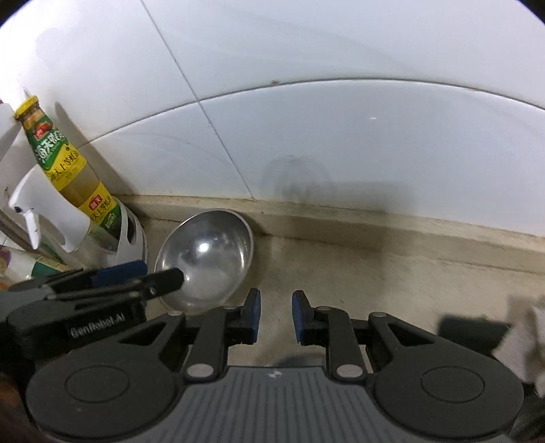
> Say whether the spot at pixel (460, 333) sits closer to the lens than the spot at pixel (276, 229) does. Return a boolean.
True
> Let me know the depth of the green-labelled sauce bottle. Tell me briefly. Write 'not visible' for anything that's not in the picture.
Maybe 23.3 centimetres.
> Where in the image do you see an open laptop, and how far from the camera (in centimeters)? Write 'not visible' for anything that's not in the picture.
not visible
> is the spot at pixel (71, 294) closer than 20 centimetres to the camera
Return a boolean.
True
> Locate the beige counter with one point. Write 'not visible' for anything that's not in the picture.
(358, 269)
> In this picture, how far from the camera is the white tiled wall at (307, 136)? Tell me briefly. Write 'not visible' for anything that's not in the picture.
17.7 centimetres from the camera.
